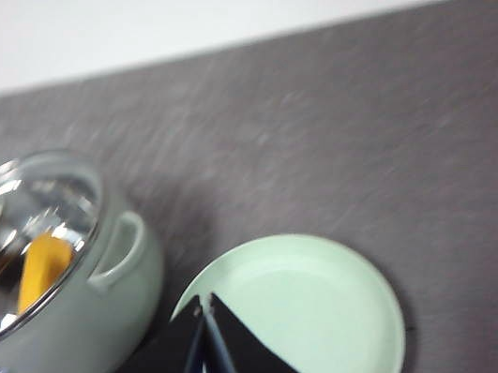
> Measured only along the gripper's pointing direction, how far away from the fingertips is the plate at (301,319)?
~20.6 cm
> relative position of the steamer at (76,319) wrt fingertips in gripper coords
Left 10.4 cm, then down 12.3 cm, then forward 17.6 cm
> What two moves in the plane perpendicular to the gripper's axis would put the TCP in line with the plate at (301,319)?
Right 8.6 cm, then down 14.4 cm
